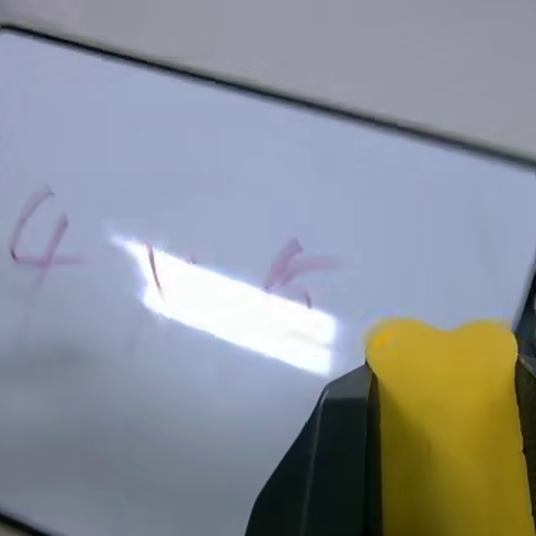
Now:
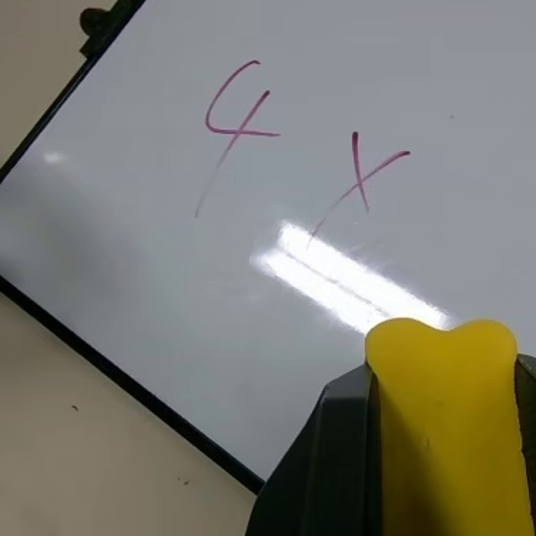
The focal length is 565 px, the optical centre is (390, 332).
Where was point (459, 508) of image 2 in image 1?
moved
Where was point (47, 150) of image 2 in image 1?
out of view
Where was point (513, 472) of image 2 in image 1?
moved
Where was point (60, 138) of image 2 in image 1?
out of view
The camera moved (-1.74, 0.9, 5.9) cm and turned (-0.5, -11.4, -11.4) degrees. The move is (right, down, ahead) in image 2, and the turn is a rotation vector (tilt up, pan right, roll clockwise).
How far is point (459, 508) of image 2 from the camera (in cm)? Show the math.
Match in image 1: it moved, so can't triangulate
Depth by eye ≈ 8.9 cm
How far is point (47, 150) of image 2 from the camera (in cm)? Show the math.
Match in image 1: out of view, so can't triangulate
Depth by eye ≈ 20.4 cm
